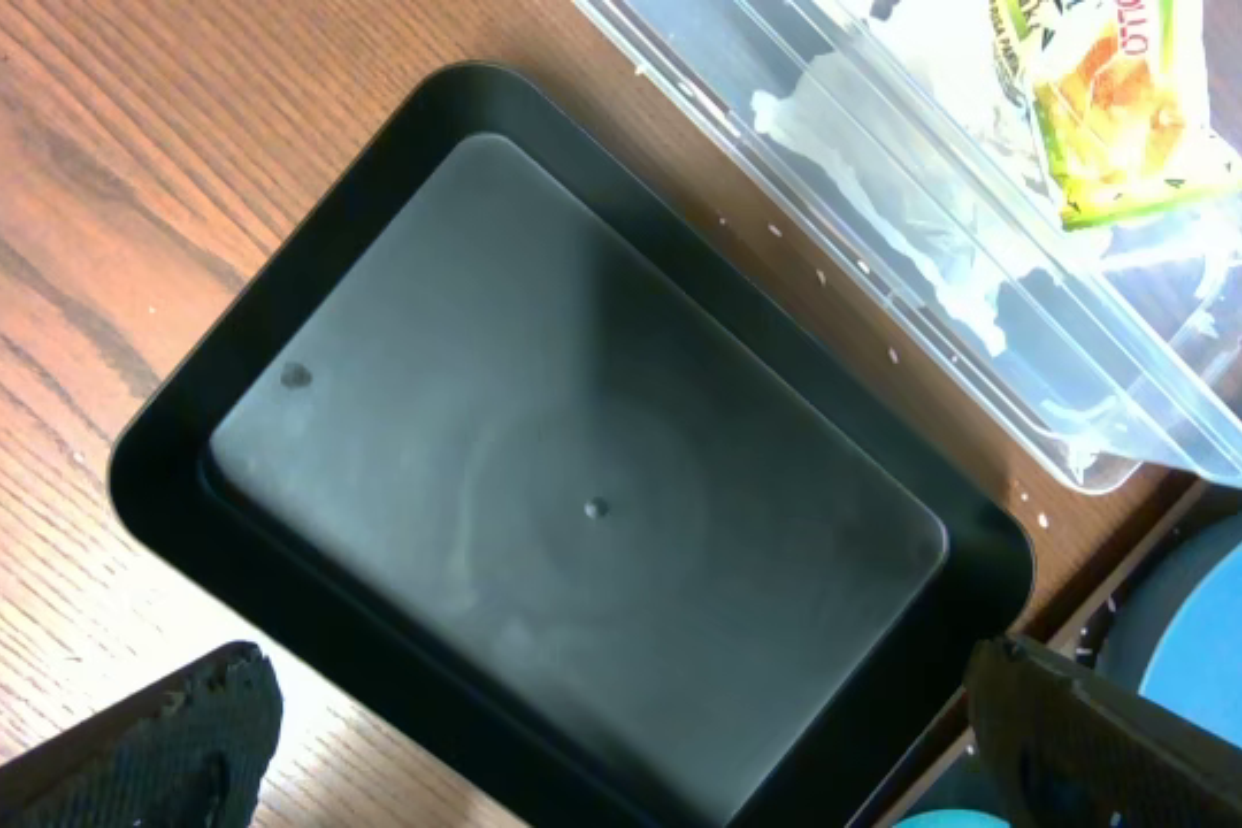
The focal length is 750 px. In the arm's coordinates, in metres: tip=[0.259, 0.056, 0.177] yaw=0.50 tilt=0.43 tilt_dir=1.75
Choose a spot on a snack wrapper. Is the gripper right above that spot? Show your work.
Snack wrapper: pixel (1100, 58)
Spot straight below the gripper: (544, 479)
Error right in the image ≈ 0.176 m
Error up in the image ≈ 0.143 m
Image right, in the arm's axes = (cos(yaw), sin(yaw)) = (cos(0.50), sin(0.50)) = (0.878, 0.479)
Image up, in the arm's axes = (-sin(yaw), cos(yaw)) = (-0.479, 0.878)
Move = error right × image right + error up × image up = 0.176 × (0.878, 0.479) + 0.143 × (-0.479, 0.878) = (0.086, 0.210) m
Target = tip + move = (0.259, 0.056) + (0.086, 0.210) = (0.345, 0.266) m
Distance to move = √(0.086² + 0.210²) = 0.227 m
Lined up (within 0.02 m)? 0.227 ≥ 0.02, so no
